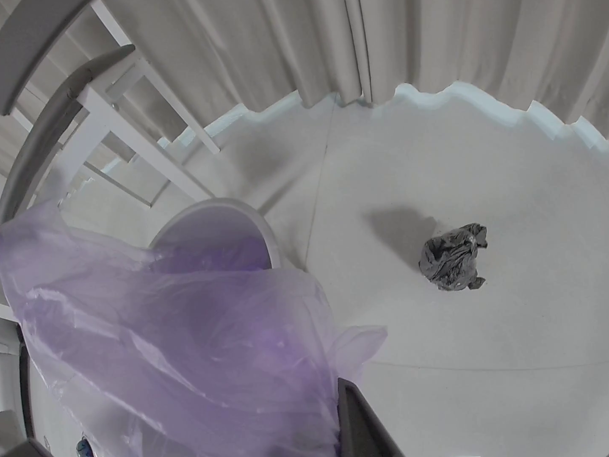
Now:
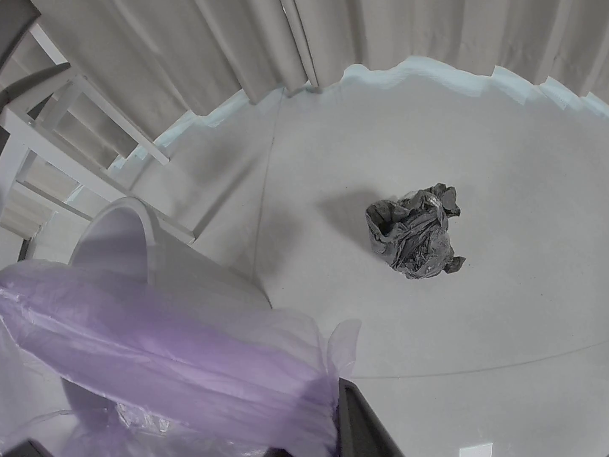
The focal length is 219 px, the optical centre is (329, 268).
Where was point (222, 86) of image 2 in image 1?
[278, 87]
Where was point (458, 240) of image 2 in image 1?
[481, 261]
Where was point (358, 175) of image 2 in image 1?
[402, 194]
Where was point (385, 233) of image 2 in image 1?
[436, 259]
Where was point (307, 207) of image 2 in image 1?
[356, 216]
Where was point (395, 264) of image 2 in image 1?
[432, 277]
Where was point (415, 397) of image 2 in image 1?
[431, 385]
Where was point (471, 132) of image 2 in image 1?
[504, 165]
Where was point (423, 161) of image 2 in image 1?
[459, 188]
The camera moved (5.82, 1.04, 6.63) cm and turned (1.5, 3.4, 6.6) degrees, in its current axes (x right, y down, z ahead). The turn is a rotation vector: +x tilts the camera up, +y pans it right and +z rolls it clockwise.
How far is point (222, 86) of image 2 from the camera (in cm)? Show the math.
Match in image 1: (278, 87)
Lens distortion: too large to triangulate
Estimated depth: about 51.1 cm
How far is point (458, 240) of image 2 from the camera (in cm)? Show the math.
Match in image 1: (481, 261)
Lens distortion: too large to triangulate
Estimated depth: about 31.7 cm
